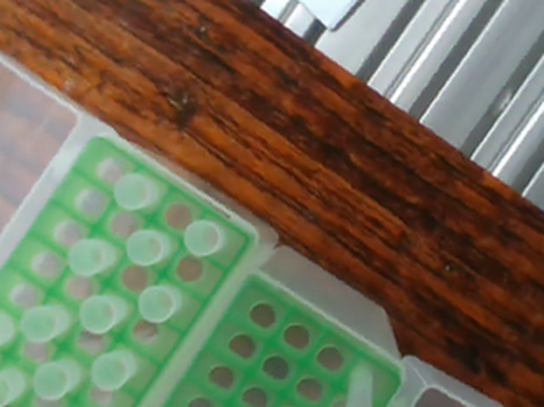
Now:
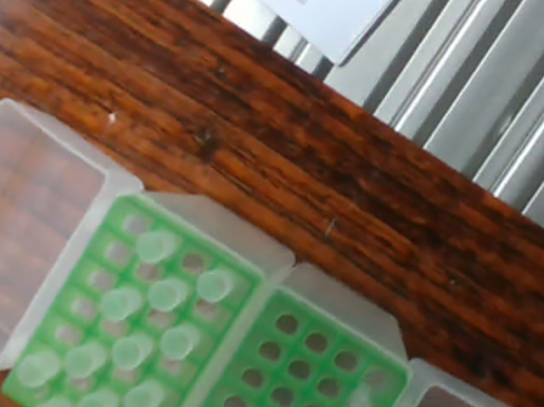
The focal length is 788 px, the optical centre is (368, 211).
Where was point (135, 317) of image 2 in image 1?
[108, 274]
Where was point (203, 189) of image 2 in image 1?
[177, 158]
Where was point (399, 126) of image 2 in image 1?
[395, 97]
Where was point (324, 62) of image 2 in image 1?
[316, 24]
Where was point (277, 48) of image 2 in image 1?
[265, 7]
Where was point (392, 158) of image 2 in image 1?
[386, 131]
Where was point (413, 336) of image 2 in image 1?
[404, 327]
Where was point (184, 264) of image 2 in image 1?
[167, 216]
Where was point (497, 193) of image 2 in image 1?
[496, 172]
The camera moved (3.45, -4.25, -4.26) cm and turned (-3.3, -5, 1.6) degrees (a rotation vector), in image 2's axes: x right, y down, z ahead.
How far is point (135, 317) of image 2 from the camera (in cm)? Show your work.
Match in image 1: (108, 274)
Lens distortion: small
Without the rotation = (108, 274) rotated by (3.3, 5, -1.6) degrees = (184, 234)
Parallax in y = 234 - 317 = -83 px
Pixels from centre = 234 - 211 = 23 px
Depth = (focal length · move down - pixels from centre · move ahead) / parallax = (788 · (-4.25) - 23 · (-4.26)) / (-83) = (-3349 - (-97.98)) / (-83) = -3251.02 / (-83) = 39.2 cm
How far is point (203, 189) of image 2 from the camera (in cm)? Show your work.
Match in image 1: (177, 158)
Lens distortion: small
Without the rotation = (177, 158) rotated by (3.3, 5, -1.6) degrees = (246, 118)
Parallax in y = 118 - 189 = -71 px
Pixels from centre = 118 - 211 = -93 px
Depth = (focal length · move down - pixels from centre · move ahead) / parallax = (788 · (-4.25) - (-93) · (-4.26)) / (-71) = (-3349 - 396.18) / (-71) = -3745.18 / (-71) = 52.7 cm
